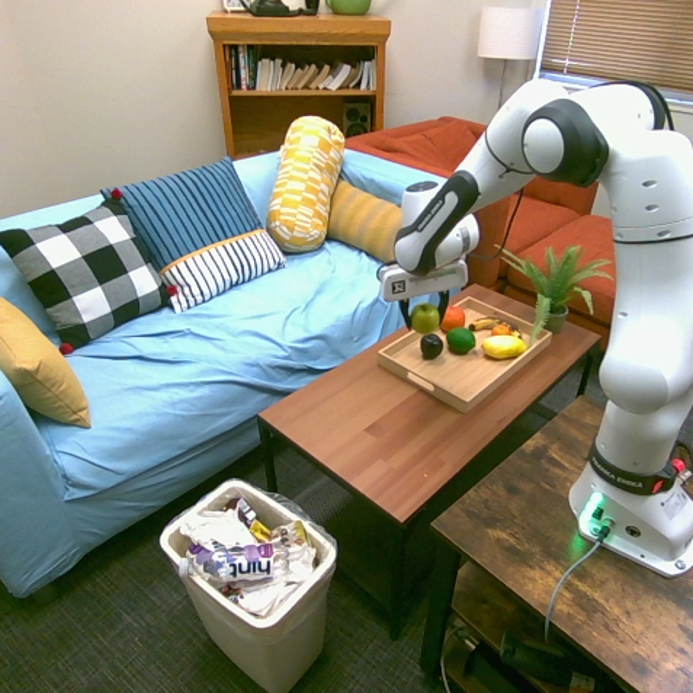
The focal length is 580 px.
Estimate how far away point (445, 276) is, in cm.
127.9
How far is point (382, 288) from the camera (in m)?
1.257
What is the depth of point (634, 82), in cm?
78.4
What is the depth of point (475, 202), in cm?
94.8
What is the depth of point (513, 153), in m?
0.872
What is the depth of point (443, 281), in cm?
128.4
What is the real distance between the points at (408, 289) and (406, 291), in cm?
0.7
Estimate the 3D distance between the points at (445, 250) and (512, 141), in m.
0.263
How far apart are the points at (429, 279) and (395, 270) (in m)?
0.082
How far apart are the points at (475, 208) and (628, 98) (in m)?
0.283
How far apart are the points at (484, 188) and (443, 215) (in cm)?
8.7
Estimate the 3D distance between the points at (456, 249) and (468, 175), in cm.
19.3
